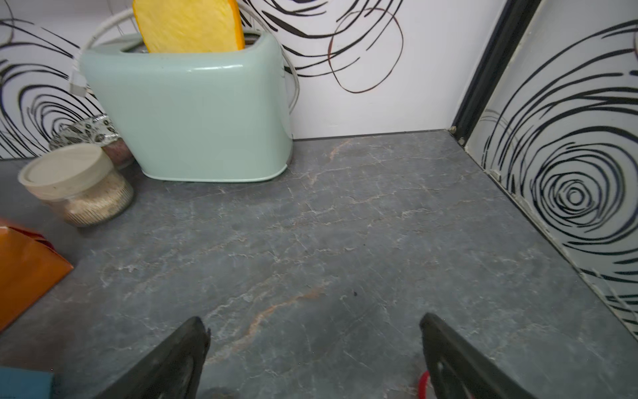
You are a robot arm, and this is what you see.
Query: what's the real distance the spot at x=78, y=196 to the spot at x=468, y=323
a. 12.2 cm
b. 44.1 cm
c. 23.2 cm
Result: b
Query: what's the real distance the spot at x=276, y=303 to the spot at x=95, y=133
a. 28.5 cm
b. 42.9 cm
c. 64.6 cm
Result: b
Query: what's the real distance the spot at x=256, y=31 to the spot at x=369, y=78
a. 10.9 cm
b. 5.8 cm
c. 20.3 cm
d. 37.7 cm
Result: c
